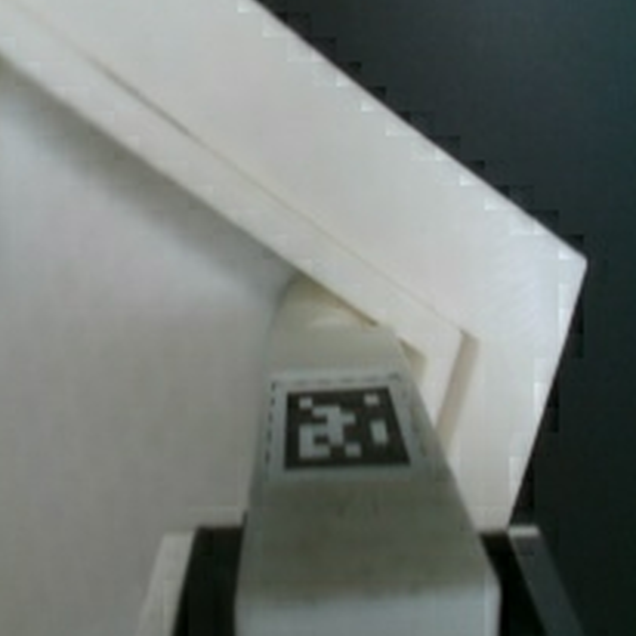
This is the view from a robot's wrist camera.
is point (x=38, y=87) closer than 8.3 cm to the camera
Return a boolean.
False

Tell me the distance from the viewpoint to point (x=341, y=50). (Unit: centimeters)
Roughly 13.6 cm.

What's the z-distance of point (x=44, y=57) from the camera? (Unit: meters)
That's 0.107 m.

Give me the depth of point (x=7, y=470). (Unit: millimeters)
I'd estimate 152 mm.

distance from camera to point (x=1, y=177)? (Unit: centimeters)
I'd say 13.6 cm.

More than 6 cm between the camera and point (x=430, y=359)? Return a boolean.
True

